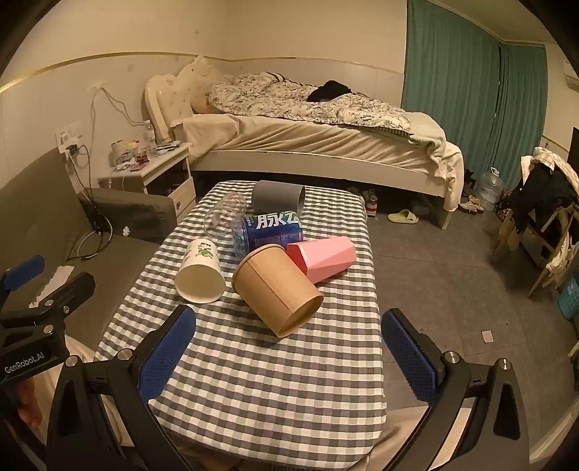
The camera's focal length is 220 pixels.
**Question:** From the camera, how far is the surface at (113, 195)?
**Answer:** 27.2in.

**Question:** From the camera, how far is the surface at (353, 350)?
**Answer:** 9.9in.

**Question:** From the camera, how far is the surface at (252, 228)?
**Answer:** 13.1in.

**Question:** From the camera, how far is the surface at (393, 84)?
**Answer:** 76.3in.

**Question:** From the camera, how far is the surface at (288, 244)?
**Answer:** 13.1in.

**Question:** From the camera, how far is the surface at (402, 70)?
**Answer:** 70.4in.

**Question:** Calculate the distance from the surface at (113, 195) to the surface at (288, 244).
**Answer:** 32.5in.

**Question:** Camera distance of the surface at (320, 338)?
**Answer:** 10.5in.

